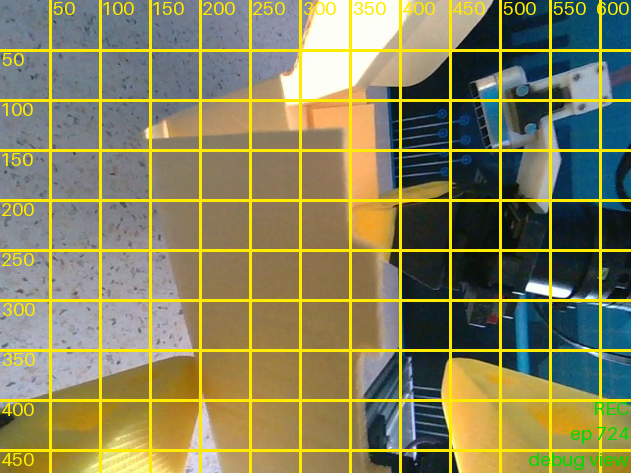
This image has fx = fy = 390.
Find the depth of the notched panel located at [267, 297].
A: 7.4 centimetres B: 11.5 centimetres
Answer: A
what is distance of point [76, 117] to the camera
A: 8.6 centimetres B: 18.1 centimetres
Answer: B
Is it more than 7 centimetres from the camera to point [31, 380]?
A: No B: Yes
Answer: B
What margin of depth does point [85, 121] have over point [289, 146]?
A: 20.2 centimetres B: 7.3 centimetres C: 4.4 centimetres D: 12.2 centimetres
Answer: D
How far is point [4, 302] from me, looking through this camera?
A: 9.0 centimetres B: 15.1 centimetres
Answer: B
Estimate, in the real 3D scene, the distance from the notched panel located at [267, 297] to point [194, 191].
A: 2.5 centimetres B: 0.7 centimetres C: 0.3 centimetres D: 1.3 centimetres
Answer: A
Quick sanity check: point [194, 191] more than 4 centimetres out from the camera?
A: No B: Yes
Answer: B
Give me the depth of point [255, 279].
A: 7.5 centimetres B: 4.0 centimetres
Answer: A
